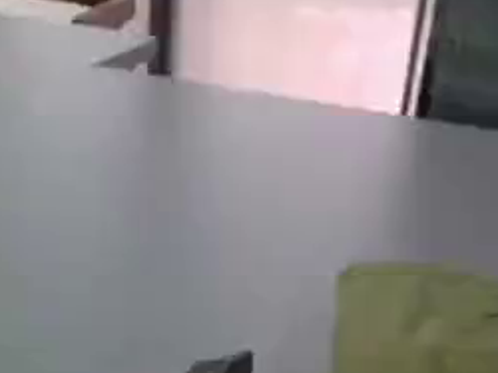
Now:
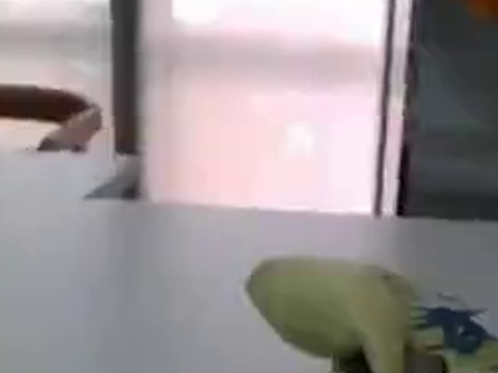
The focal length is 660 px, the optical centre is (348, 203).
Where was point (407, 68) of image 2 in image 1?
out of view
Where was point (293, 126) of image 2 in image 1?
[328, 33]
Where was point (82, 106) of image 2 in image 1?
out of view
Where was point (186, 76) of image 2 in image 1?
out of view
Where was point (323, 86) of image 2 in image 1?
out of view
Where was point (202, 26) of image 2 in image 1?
out of view
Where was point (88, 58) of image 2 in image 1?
out of view
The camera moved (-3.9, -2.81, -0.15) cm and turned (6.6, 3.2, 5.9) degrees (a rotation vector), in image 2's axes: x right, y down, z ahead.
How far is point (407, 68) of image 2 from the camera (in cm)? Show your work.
In image 1: out of view, so can't triangulate
Estimated depth ≈ 103.7 cm
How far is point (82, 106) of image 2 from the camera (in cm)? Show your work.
In image 1: out of view, so can't triangulate
Estimated depth ≈ 163.3 cm
